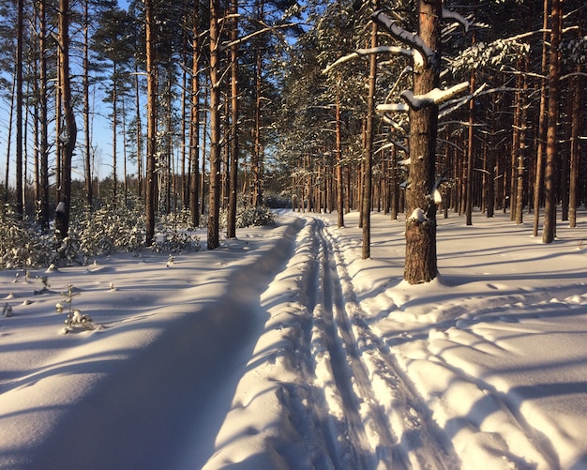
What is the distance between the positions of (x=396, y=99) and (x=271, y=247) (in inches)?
317

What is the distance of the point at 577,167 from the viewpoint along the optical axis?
15.4 metres

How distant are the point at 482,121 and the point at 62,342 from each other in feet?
84.0

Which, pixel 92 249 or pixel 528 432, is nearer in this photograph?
pixel 528 432

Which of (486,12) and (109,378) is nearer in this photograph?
(109,378)

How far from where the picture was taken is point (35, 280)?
6.26 metres

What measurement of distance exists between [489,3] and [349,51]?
6.24 m

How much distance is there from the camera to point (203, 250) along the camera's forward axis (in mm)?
10953

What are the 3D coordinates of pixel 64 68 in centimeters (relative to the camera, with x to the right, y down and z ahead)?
(-568, -411, 845)

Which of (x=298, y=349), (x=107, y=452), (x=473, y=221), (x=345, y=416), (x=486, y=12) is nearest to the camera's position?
(x=107, y=452)

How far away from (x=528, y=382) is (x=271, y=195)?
58.6m

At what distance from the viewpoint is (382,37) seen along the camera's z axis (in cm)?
1161

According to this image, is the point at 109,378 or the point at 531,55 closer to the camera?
the point at 109,378

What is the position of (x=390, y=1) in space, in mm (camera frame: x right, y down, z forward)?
(3317, -7981, 11664)

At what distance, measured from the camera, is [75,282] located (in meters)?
6.17

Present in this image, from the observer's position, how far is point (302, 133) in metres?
29.2

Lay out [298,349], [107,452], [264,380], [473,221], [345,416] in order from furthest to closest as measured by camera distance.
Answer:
[473,221]
[298,349]
[264,380]
[345,416]
[107,452]

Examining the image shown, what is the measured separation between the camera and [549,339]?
4.04 metres

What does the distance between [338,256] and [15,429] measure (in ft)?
33.3

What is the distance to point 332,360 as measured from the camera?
13.5 feet

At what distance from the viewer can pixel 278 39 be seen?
30.2 feet

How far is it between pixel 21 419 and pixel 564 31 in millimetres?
15704

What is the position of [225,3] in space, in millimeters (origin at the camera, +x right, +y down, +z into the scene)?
(-2224, -7577, 11164)
